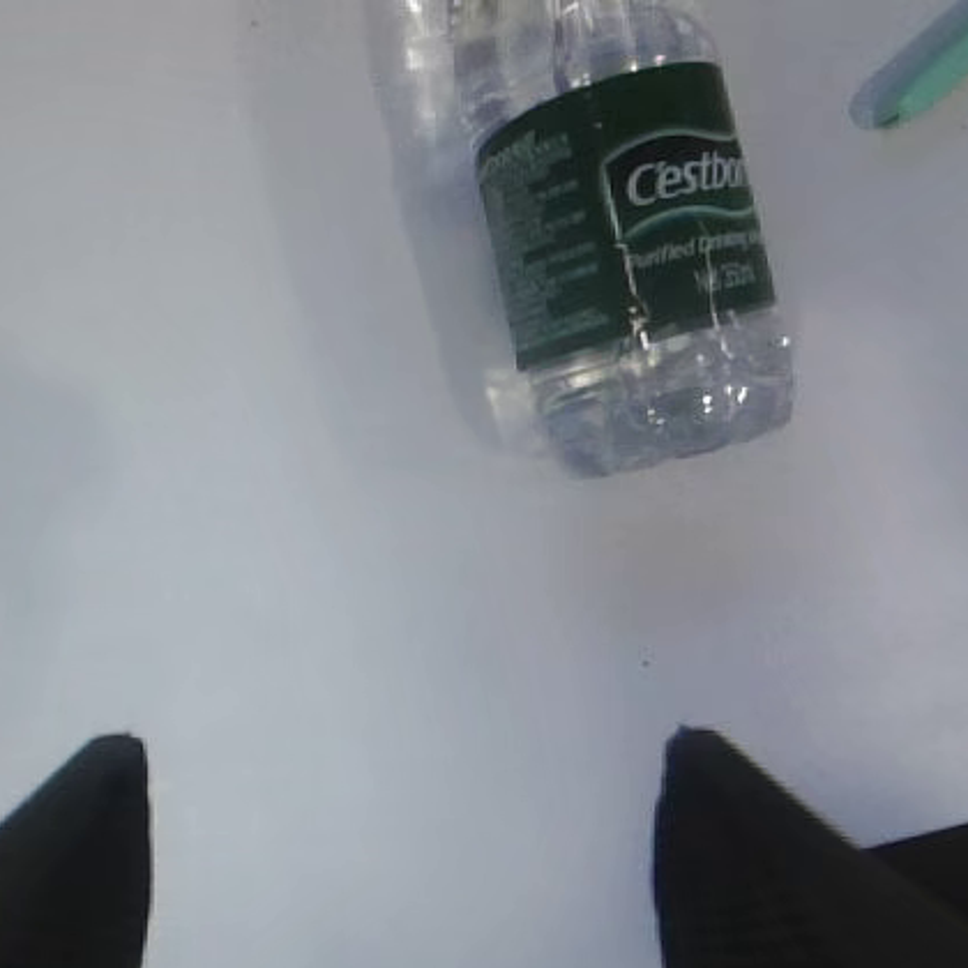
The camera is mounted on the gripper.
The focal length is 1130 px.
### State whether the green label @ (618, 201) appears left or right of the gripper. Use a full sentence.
To bring the tool in line with the green label @ (618, 201), nudge it right.

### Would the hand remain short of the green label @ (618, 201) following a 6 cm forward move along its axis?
yes

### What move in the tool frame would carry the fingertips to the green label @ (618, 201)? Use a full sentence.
Measured from the fingertips in the gripper's frame, the green label @ (618, 201) lies 4.7 cm to the right, 4.8 cm up and 14.9 cm forward.

